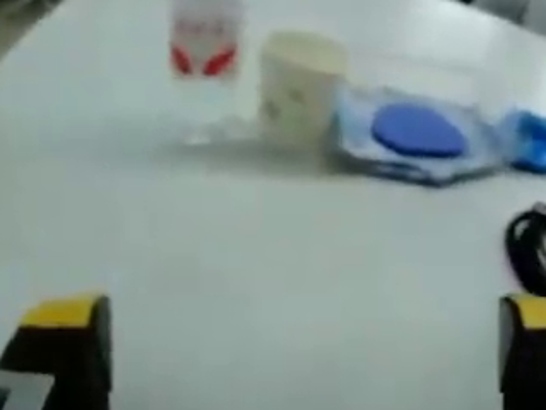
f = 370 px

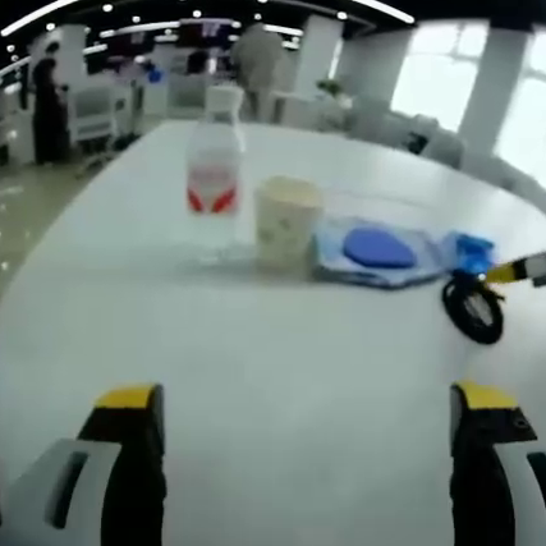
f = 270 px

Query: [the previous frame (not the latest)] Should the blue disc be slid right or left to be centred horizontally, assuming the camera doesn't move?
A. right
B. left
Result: B.
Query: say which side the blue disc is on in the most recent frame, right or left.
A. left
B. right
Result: B.
